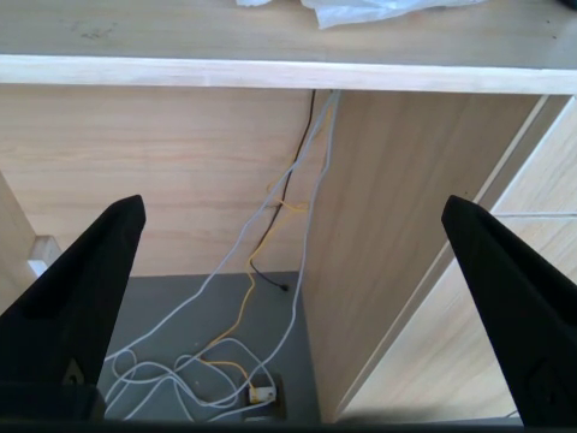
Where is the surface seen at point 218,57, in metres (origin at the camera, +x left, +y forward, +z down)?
(0.047, 0.261, -0.104)

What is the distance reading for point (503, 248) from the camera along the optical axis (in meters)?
0.109

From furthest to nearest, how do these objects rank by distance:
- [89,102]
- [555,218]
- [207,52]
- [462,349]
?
[89,102] → [462,349] → [555,218] → [207,52]

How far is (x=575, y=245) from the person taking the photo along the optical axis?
0.444 m

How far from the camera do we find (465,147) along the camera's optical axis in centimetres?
41.7

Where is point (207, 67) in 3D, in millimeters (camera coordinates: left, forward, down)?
(54, 261, -97)

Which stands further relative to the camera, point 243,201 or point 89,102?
point 243,201

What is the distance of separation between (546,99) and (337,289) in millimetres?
586

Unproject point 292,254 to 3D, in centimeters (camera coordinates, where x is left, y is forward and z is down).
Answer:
(-0.7, 115.9, 11.3)

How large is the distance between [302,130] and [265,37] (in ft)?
1.928

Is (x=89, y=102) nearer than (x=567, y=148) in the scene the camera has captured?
No

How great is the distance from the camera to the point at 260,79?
27.3cm

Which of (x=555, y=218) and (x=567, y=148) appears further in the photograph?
(x=555, y=218)

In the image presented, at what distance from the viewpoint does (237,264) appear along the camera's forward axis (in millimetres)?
1178

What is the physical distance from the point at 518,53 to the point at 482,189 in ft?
0.434

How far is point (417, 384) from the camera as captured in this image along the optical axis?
2.360ft

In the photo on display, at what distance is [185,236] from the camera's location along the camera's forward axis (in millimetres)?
1078

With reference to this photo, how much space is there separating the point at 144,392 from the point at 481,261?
106.4cm

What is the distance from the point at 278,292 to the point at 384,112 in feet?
2.342

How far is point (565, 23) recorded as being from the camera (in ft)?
1.098

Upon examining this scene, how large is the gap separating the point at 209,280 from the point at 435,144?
0.868 meters

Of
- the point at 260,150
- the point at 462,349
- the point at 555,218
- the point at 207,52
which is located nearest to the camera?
the point at 207,52

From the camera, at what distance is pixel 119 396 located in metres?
0.976
